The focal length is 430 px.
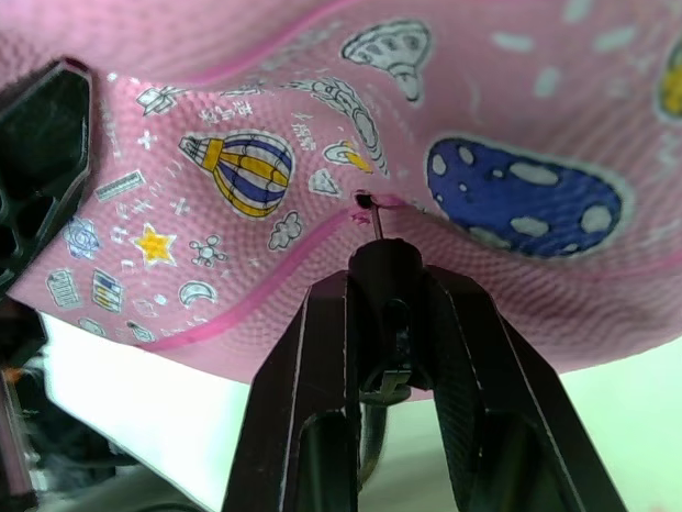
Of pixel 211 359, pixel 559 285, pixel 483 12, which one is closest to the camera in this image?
pixel 483 12

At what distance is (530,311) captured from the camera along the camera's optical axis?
9.2 cm

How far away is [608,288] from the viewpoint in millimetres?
76

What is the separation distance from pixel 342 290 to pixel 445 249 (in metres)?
0.03

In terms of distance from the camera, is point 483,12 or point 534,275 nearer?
point 483,12

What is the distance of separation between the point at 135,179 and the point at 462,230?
0.07 metres

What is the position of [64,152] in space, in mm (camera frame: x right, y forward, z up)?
(-57, 88, 21)

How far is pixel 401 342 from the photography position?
0.08m

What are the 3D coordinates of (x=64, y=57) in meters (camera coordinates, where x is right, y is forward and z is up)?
(-0.049, 0.075, 0.035)

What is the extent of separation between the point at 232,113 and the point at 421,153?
44mm

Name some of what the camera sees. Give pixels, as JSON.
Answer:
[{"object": "needle", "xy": [373, 220]}]

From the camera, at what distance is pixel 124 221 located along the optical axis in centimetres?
9.7

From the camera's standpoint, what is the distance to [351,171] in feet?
0.33

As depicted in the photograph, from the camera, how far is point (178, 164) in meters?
0.09

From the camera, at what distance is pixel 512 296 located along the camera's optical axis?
0.305 ft

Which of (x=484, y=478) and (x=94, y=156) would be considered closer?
(x=484, y=478)

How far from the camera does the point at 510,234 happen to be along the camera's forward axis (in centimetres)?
7.1

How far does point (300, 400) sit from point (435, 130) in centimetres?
4.4
